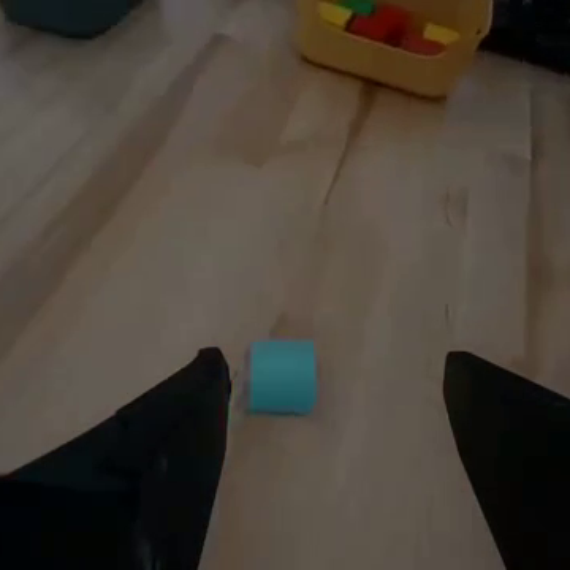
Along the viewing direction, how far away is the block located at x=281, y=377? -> 9.0 inches, roughly.
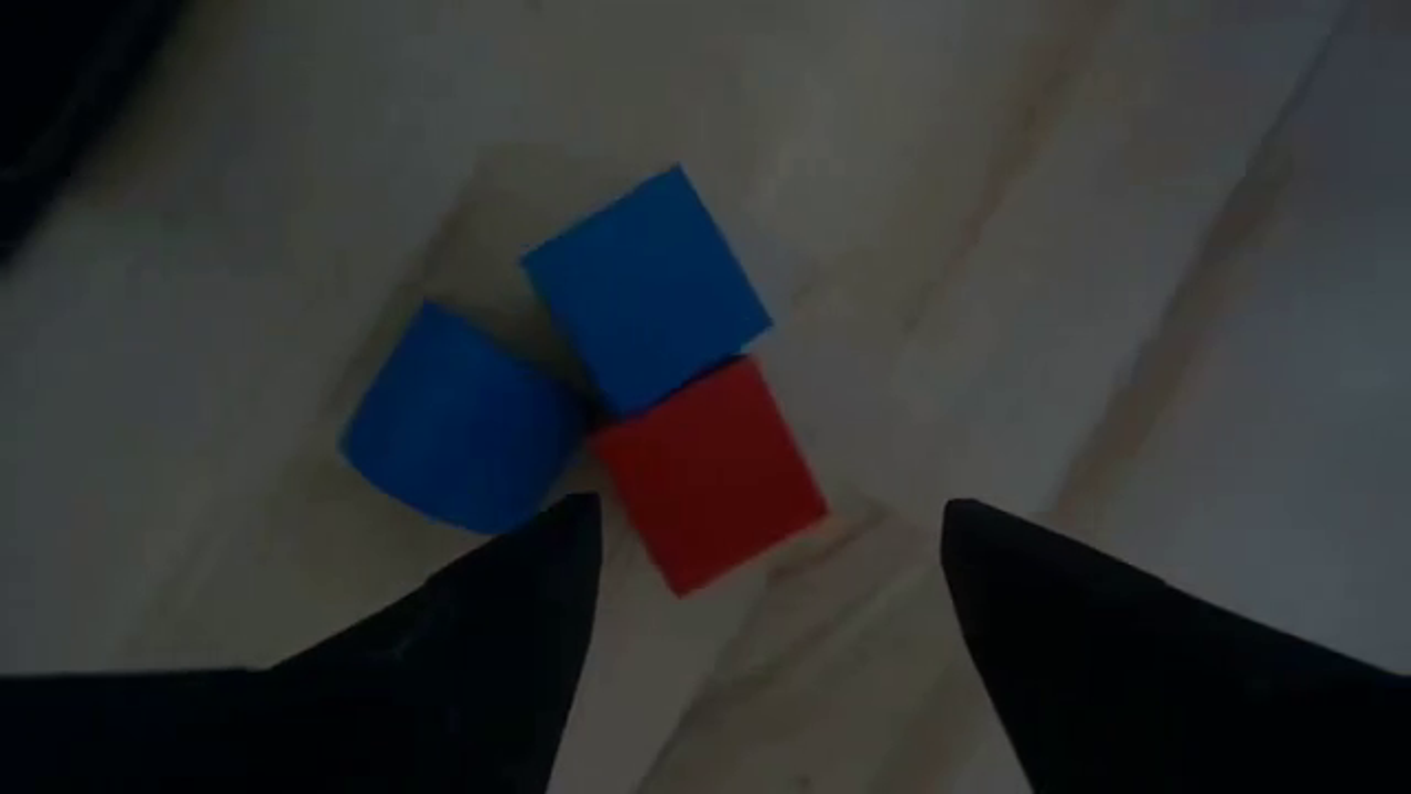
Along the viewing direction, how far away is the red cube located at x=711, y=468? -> 4.8 inches, roughly.
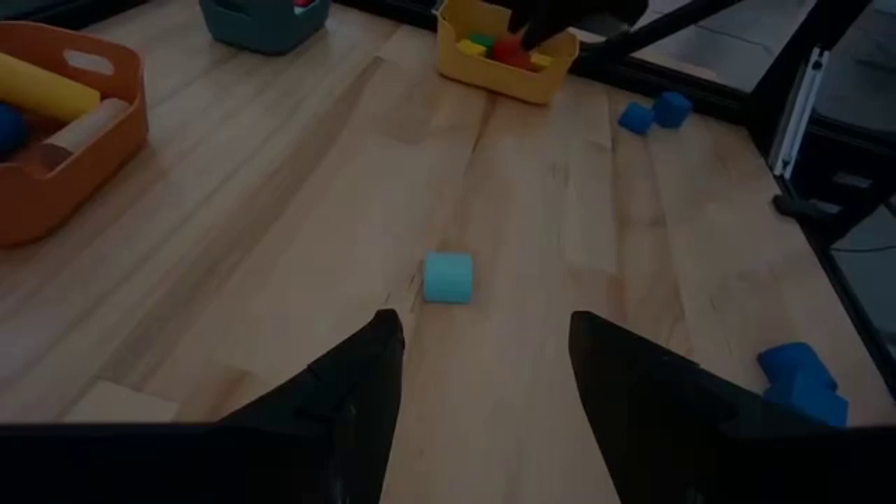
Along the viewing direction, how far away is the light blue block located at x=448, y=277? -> 11.1 inches, roughly.
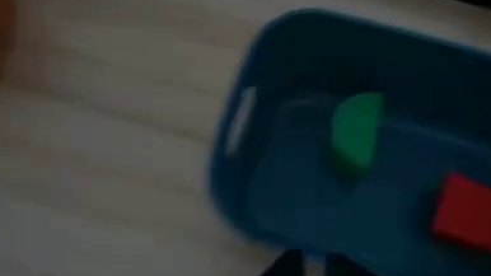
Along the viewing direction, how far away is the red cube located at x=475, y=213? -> 7.9 inches, roughly.
